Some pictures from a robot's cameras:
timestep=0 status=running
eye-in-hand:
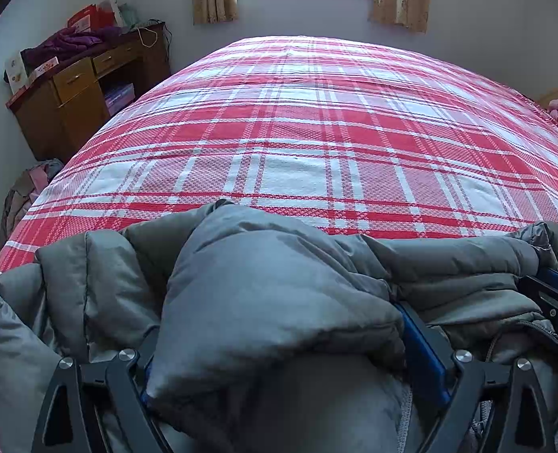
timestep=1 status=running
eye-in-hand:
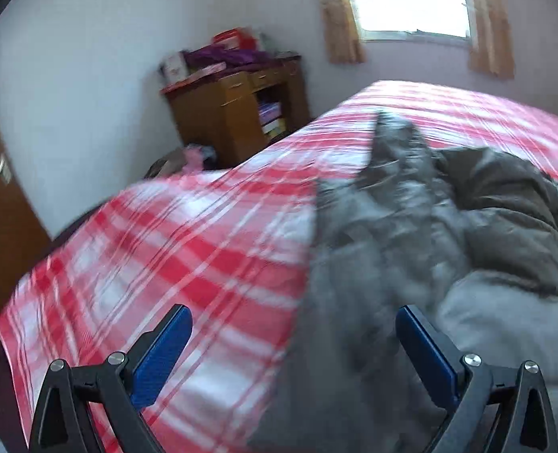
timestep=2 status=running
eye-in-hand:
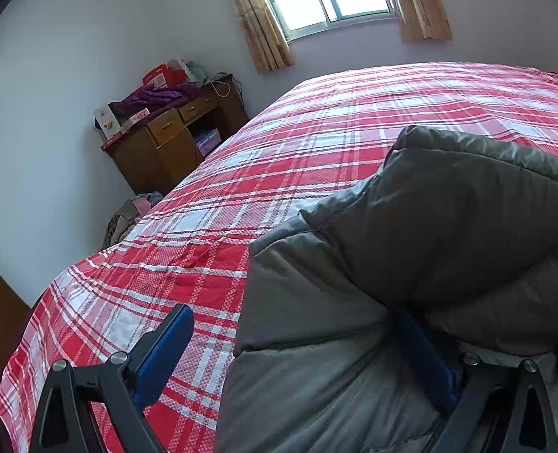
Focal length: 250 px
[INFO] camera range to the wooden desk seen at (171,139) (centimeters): 141.4
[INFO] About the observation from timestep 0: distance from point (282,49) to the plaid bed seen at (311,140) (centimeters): 51.6
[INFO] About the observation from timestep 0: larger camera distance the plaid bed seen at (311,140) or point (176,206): plaid bed seen at (311,140)
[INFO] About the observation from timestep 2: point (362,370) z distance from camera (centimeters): 8.2
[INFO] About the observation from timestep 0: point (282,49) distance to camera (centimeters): 52.3
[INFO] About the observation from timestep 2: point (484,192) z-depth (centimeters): 6.0
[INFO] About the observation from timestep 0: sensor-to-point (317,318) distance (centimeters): 6.5
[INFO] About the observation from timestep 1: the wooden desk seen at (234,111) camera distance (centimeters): 143.2
